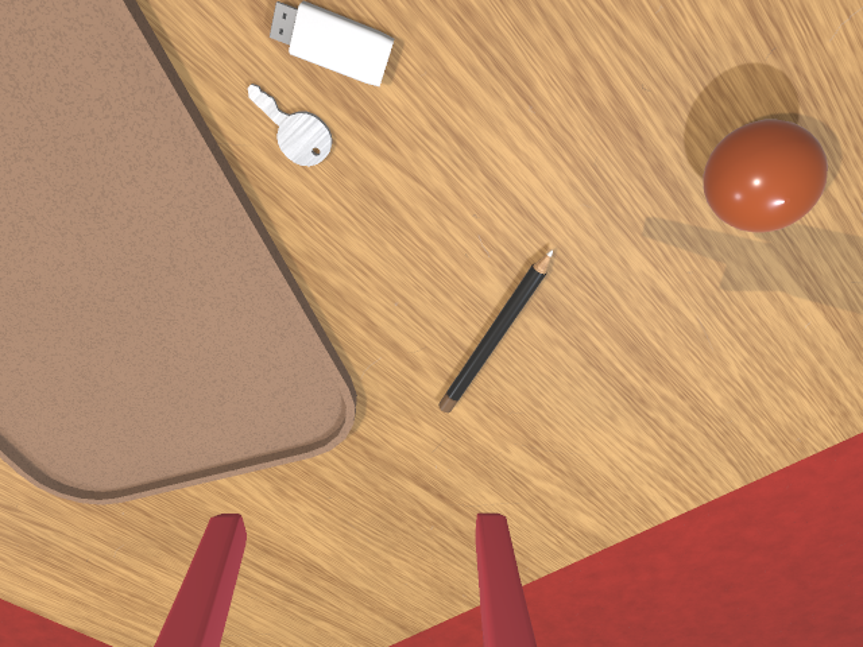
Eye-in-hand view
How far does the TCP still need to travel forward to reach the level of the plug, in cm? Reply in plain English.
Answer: Close to 20.0 centimeters.
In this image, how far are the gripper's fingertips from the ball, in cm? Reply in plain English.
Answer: Close to 21.8 centimeters.
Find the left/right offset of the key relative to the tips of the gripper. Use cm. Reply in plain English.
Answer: 4.5 centimeters to the left, more or less.
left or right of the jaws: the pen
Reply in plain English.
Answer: Right, judging by the image.
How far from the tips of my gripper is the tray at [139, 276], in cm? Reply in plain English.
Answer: 26.1 centimeters in a straight line.
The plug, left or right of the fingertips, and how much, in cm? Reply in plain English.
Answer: Roughly 2.4 centimeters to the left for the plug.
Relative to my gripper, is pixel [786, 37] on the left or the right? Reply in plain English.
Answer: Right, no doubt.
